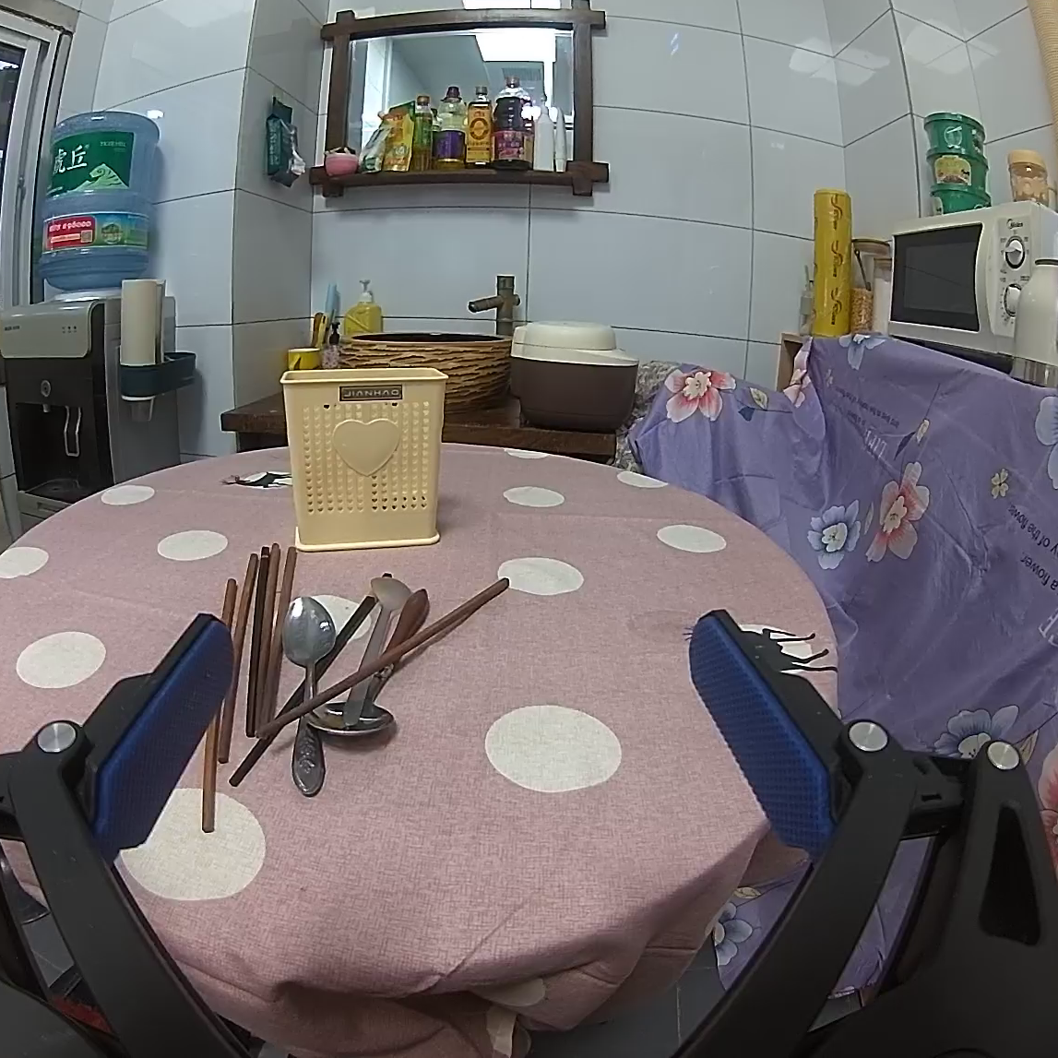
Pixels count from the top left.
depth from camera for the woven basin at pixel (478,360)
109.1 cm.

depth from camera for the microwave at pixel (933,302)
74.5 cm.

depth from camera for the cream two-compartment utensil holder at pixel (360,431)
47.9 cm.

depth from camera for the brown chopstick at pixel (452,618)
38.2 cm.

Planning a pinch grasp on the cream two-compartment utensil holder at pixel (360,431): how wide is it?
13.0 cm.

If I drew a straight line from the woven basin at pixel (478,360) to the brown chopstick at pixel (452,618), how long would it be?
77.0 cm.

